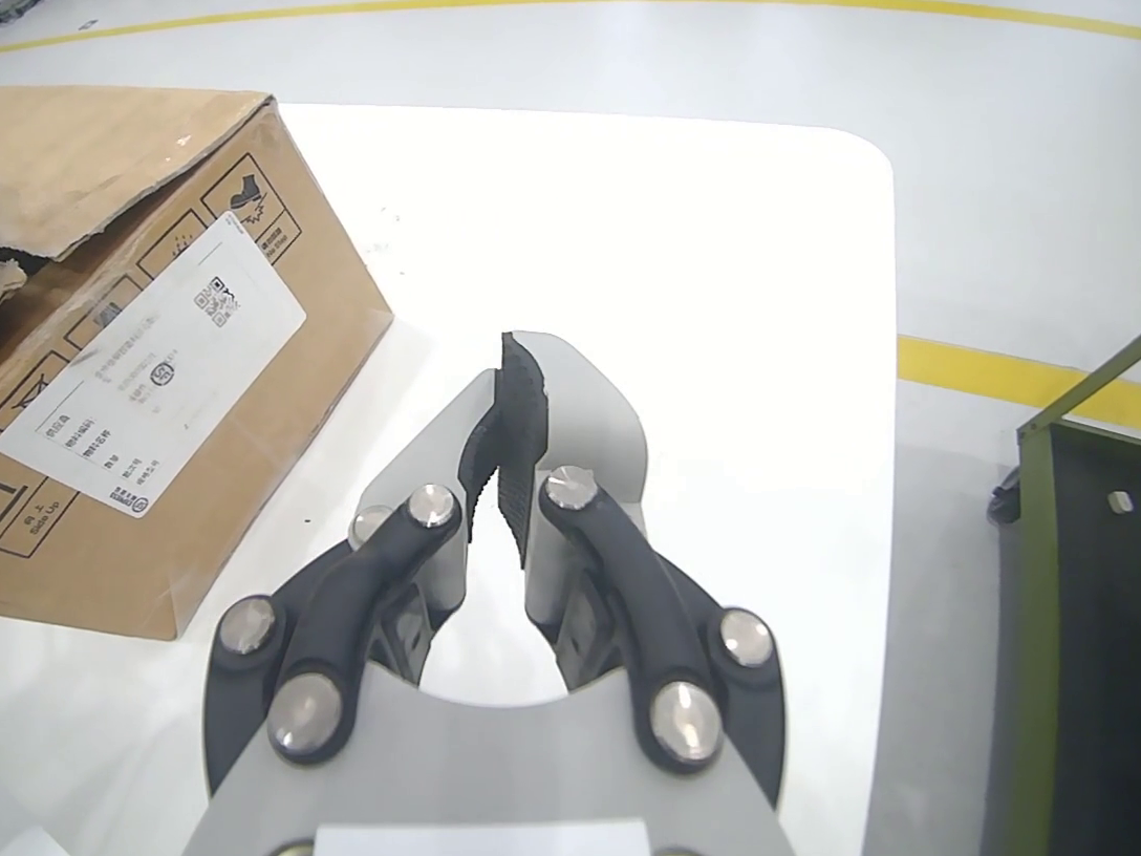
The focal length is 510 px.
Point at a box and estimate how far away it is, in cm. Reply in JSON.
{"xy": [116, 343], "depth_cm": 20.2}
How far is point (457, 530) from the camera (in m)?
0.084
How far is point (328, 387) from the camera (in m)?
0.321
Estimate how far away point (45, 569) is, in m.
0.198
